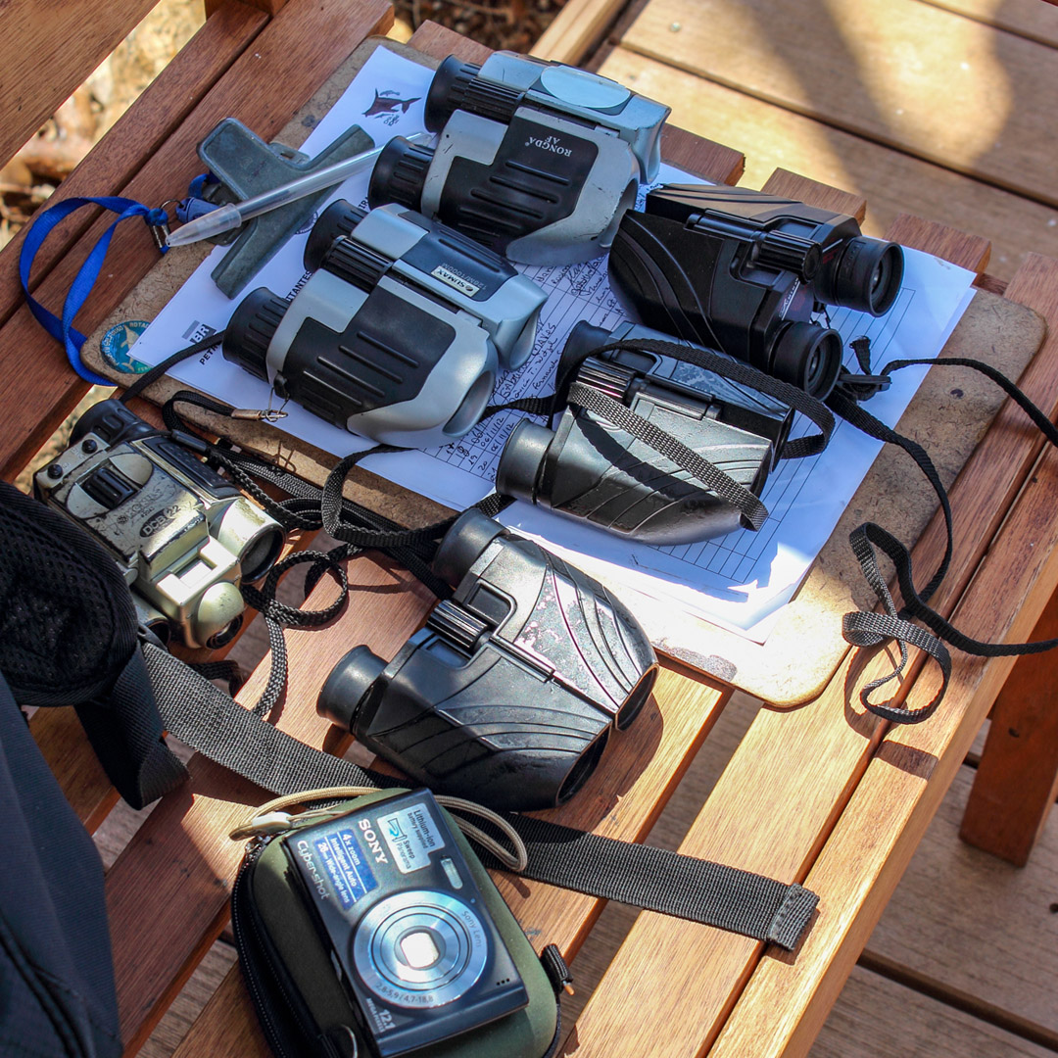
**What does the white paper sheet at 578,295 measure lengthwise?**
Roughly 27.1 centimetres.

**What would you say the width of the ballpoint pen at 277,196 is?**
Roughly 0.8 centimetres.

**what depth is the white paper sheet at 578,295 at**
Roughly 68.2 centimetres.

**If I'm looking through this camera, how far away is the ballpoint pen at 277,196?**
Roughly 68.7 centimetres.

